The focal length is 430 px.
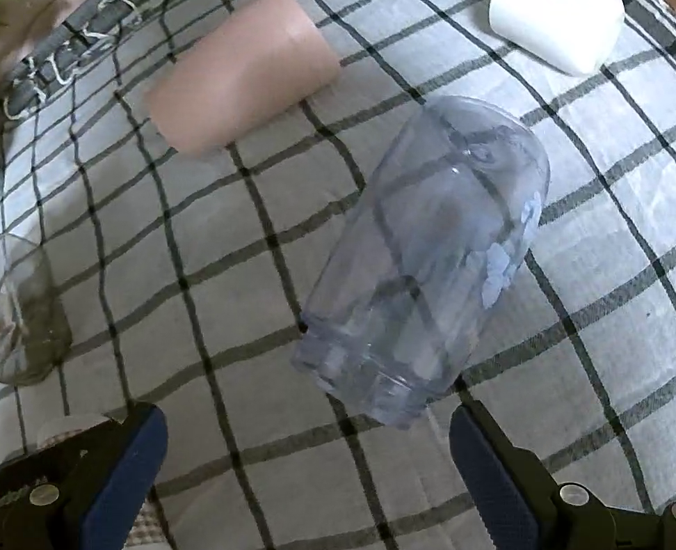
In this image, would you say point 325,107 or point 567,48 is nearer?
point 567,48

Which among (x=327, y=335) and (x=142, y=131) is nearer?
(x=327, y=335)

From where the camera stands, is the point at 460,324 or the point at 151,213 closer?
the point at 460,324

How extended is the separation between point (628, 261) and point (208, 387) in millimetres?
222

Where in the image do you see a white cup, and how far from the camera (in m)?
(555, 8), 0.173 m

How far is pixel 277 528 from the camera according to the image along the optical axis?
179 millimetres

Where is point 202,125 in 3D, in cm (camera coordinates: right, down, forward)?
(-7.5, -8.5, 22.4)

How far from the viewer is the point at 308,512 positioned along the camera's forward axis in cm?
17.8

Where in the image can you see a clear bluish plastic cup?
[423,266]

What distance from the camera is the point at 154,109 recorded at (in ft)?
0.708

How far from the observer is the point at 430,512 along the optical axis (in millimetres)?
164

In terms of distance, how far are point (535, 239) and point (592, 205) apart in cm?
3.7

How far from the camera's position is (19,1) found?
0.269m

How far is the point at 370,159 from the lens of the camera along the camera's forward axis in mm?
228

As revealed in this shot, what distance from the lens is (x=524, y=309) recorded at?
182 millimetres

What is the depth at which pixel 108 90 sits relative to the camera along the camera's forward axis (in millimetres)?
332

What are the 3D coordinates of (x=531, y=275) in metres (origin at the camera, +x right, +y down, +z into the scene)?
(0.090, 0.000, 0.185)
